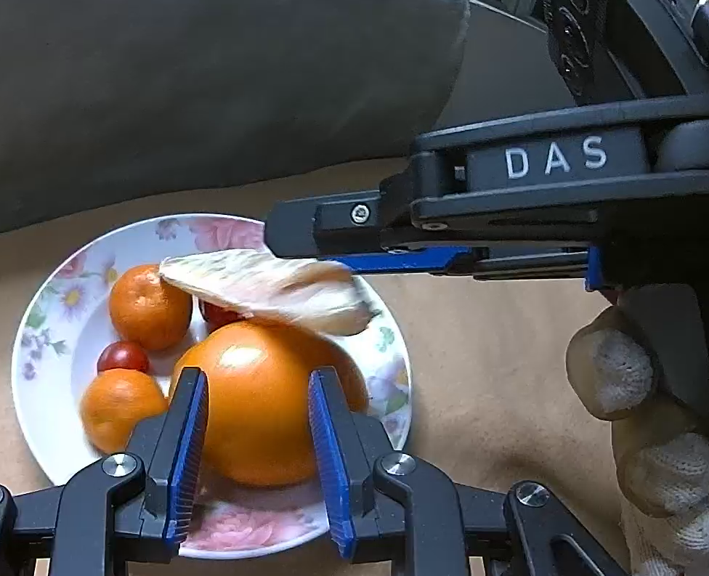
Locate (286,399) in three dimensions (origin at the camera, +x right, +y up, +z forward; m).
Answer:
(-0.022, -0.037, 0.144)

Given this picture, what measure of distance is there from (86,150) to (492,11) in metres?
0.402

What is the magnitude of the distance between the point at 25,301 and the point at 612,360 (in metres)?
0.260

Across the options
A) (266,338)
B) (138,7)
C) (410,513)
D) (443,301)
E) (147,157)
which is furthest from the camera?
(443,301)

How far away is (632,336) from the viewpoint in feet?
0.347

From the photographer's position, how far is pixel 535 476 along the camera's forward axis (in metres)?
0.220

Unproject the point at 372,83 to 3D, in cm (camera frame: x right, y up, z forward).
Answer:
(2.0, 16.3, 33.5)

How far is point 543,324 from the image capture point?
1.048ft

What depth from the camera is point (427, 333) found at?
27.3cm

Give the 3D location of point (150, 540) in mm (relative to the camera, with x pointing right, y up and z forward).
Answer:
(-32, -43, 61)

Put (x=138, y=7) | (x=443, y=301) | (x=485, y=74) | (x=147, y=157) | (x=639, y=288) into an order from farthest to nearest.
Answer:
(x=485, y=74) → (x=443, y=301) → (x=147, y=157) → (x=138, y=7) → (x=639, y=288)

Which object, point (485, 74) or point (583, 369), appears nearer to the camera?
point (583, 369)

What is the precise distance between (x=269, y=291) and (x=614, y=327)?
0.116m

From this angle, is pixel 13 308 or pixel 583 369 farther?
pixel 13 308

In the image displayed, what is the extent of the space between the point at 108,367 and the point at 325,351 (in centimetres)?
9.3

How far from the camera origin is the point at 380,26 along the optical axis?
0.981 ft

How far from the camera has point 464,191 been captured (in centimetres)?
9.1

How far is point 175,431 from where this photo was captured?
0.088 meters

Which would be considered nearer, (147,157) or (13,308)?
(13,308)

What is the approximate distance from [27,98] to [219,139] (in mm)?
136

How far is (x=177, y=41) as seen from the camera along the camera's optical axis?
0.704 feet

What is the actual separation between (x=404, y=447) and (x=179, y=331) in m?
0.122

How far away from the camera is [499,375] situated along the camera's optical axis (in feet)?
0.873
